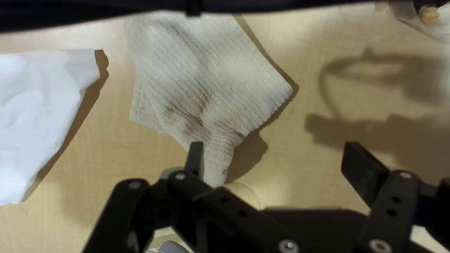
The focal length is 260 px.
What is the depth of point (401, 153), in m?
0.333
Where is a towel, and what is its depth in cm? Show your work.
Location: (214, 77)
Opposite edges: (128, 22), (255, 129)
Size in pixels = √((255 - 128)² + (129 - 22)²) = 166 px
Actual size ≈ 17.3 cm
Depth = focal length × actual size / size in pixels = 260 × 17.3 / 166 = 27.1 cm
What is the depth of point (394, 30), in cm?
28.8
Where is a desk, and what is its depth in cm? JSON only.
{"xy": [115, 148], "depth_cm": 33.7}
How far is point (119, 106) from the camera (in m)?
0.321
